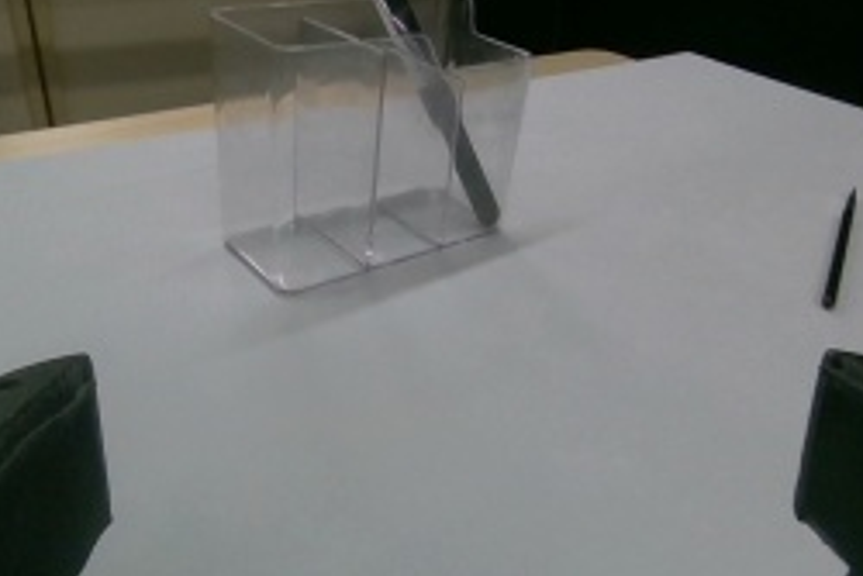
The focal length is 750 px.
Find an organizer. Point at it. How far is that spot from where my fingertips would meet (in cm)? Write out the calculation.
Where the fingertips would meet: pixel (437, 384), depth ≈ 11.4 cm
Organizer: pixel (364, 115), depth ≈ 28.4 cm
Ahead = object depth - fingertip depth = 28.4 - 11.4 = 17.0 cm
Right of the fingertips ≈ -1.3 cm
Down from the fingertips ≈ -9.1 cm
Straight-line distance = √(ahead² + right² + down²) = √(17.0² + (-1.3)² + (-9.1)²) = 19.3 cm
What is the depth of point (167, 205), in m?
0.369
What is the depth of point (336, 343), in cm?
28.5
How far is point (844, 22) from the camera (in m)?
1.024
